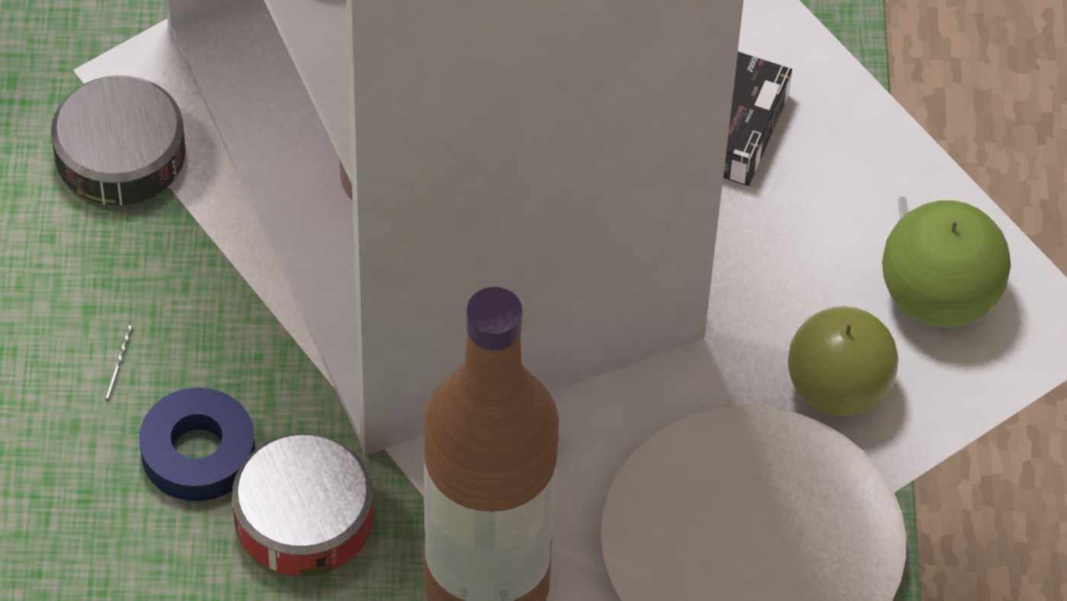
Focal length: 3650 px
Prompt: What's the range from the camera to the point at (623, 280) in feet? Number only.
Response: 7.3

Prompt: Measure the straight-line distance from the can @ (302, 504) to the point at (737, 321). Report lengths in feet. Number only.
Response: 1.0

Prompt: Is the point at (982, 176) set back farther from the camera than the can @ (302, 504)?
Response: yes

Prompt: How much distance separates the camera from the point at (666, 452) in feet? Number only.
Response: 7.4

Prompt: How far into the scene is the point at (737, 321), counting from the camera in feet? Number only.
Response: 7.6

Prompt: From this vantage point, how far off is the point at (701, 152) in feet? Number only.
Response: 7.0

